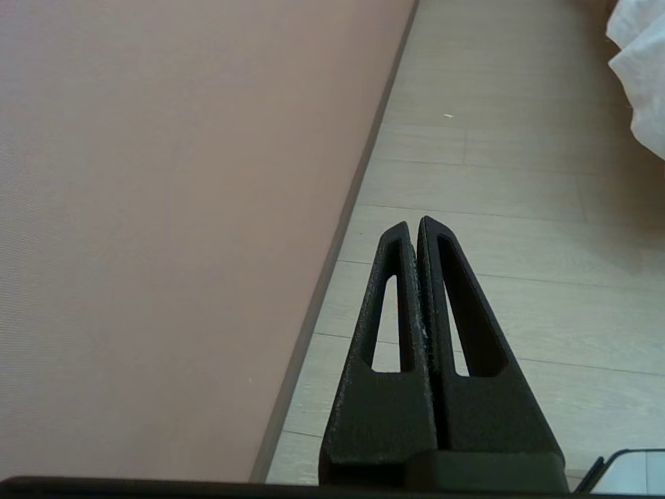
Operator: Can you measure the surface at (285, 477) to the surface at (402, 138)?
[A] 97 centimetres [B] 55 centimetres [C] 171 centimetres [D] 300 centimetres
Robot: [A]
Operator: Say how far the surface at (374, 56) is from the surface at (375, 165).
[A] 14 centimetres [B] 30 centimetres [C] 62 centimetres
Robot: [B]
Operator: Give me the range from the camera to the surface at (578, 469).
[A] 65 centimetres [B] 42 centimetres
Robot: [A]
